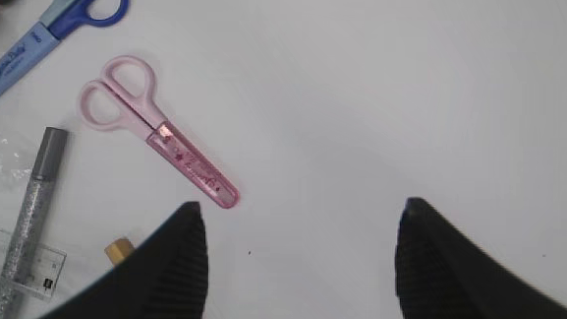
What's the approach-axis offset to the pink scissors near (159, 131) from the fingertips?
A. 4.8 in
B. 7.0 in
B
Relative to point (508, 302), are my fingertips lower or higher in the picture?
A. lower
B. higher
B
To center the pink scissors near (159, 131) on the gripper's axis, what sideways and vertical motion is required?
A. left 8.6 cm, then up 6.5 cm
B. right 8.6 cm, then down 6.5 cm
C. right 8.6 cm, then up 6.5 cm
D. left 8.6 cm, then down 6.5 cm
D
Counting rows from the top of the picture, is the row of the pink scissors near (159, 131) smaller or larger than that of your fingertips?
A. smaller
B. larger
A
